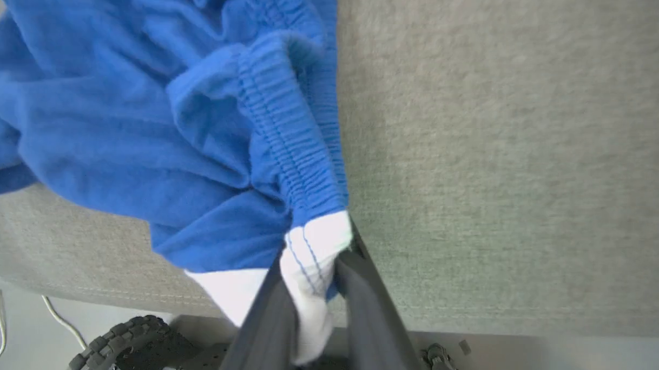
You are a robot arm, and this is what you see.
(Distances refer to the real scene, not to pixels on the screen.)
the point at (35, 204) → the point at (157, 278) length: 3.9 in
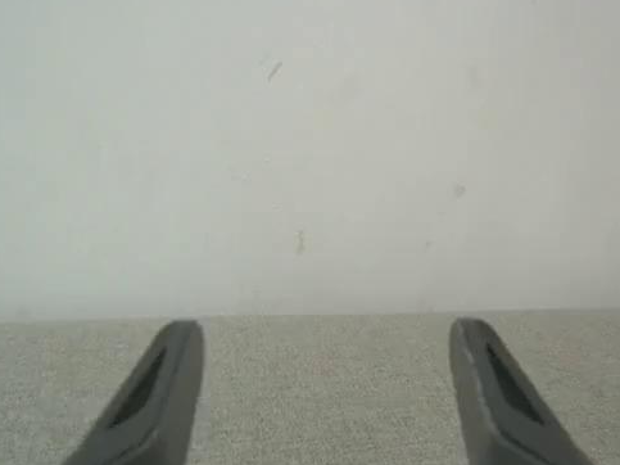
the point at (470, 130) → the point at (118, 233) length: 10.6 in
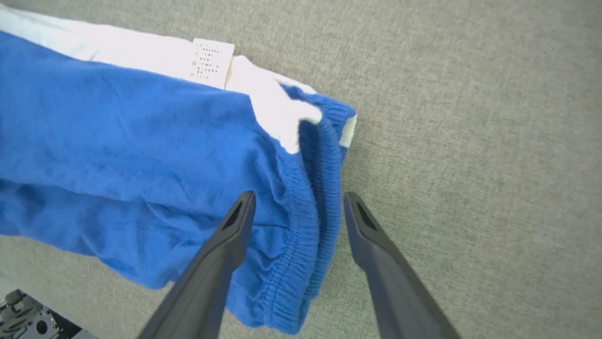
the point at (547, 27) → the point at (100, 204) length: 12.2 in
